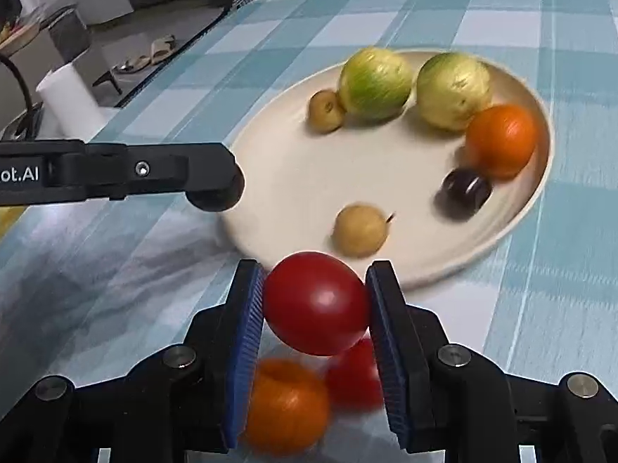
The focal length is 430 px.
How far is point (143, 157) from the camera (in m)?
0.16
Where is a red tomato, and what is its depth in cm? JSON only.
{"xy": [314, 300], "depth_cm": 11.2}
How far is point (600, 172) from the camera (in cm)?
20.6
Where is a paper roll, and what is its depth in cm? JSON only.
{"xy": [65, 94], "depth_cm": 58.7}
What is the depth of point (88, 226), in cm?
31.8
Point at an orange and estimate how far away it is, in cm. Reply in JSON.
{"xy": [502, 135], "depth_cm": 20.5}
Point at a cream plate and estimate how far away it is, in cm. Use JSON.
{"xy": [299, 173], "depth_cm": 27.9}
